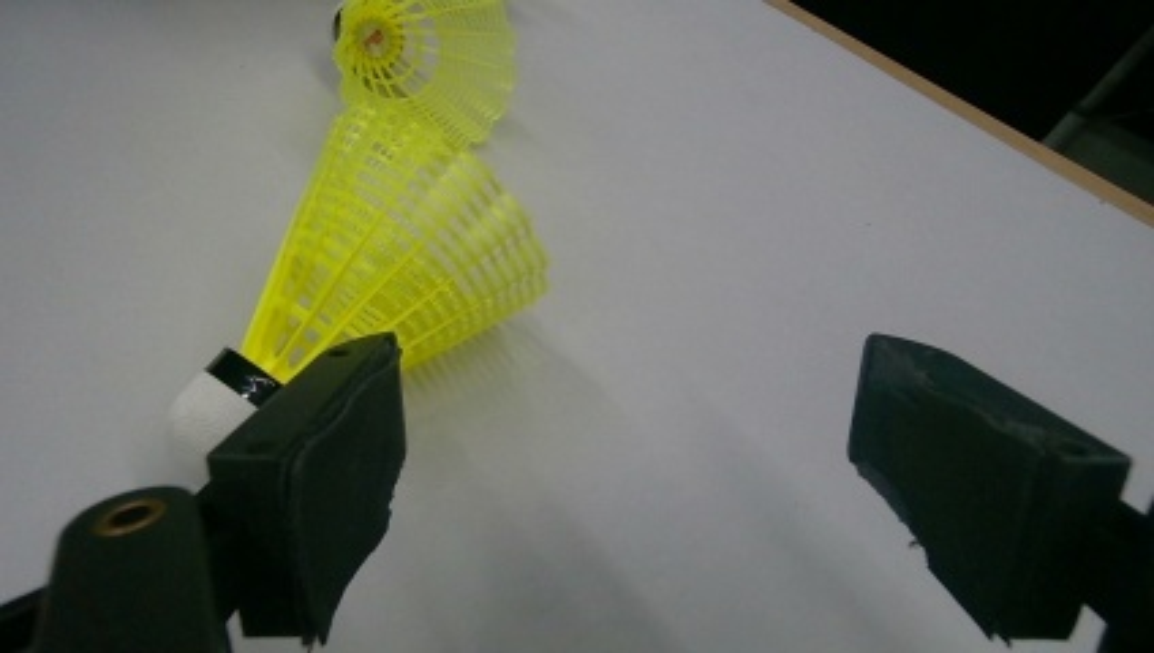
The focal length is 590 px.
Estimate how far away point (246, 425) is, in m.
0.066
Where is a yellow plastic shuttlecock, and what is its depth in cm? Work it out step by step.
Position in the image: (423, 53)
Opposite edges: (341, 73), (515, 73)
Span in the image = 515 − 341 = 174 px
Actual span ≈ 6.2 cm
Depth = focal length × actual span / span in the image = 590 × 6.2 / 174 = 21.0 cm
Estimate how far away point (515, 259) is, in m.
0.132
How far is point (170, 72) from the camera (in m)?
0.216
